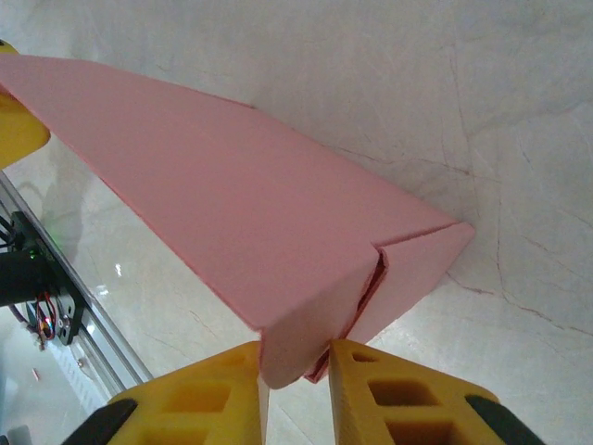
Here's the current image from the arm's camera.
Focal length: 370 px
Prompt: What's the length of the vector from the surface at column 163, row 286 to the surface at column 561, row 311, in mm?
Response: 273

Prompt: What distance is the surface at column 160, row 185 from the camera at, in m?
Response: 0.087

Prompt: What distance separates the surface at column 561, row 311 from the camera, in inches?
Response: 5.8

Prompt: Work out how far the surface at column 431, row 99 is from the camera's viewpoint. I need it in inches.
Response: 6.7

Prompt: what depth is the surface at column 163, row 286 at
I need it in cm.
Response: 30.9

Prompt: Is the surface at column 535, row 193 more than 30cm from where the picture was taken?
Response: No

